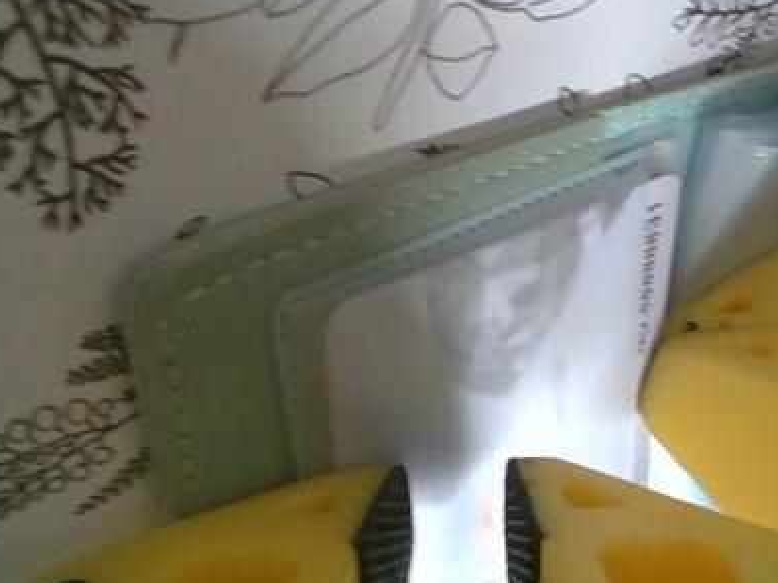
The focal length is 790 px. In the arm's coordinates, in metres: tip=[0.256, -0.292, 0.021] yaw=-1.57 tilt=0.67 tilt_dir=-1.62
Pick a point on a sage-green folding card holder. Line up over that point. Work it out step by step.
Sage-green folding card holder: pixel (220, 313)
Going straight down, the gripper lands at: (433, 479)
Error right in the picture ≈ -0.021 m
Error up in the picture ≈ 0.031 m
Picture right, in the arm's axes = (cos(yaw), sin(yaw)) = (cos(-1.57), sin(-1.57)) = (0.001, -1.000)
Picture up, in the arm's axes = (-sin(yaw), cos(yaw)) = (1.000, 0.001)
Move = error right × picture right + error up × picture up = -0.021 × (0.001, -1.000) + 0.031 × (1.000, 0.001) = (0.031, 0.021) m
Goal = tip + move = (0.256, -0.292) + (0.031, 0.021) = (0.287, -0.271) m
Distance to move = √(0.031² + 0.021²) = 0.037 m
Lined up to begin with (within 0.02 m)? 0.037 ≥ 0.02, so no
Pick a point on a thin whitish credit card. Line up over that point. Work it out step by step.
Thin whitish credit card: pixel (500, 354)
Going straight down, the gripper lands at: (433, 479)
Error right in the picture ≈ 0.011 m
Error up in the picture ≈ 0.013 m
Picture right, in the arm's axes = (cos(yaw), sin(yaw)) = (cos(-1.57), sin(-1.57)) = (0.001, -1.000)
Picture up, in the arm's axes = (-sin(yaw), cos(yaw)) = (1.000, 0.001)
Move = error right × picture right + error up × picture up = 0.011 × (0.001, -1.000) + 0.013 × (1.000, 0.001) = (0.013, -0.011) m
Goal = tip + move = (0.256, -0.292) + (0.013, -0.011) = (0.269, -0.303) m
Distance to move = √(0.013² + (-0.011)²) = 0.017 m
Lined up to begin with (within 0.02 m)? 0.017 < 0.02, so yes
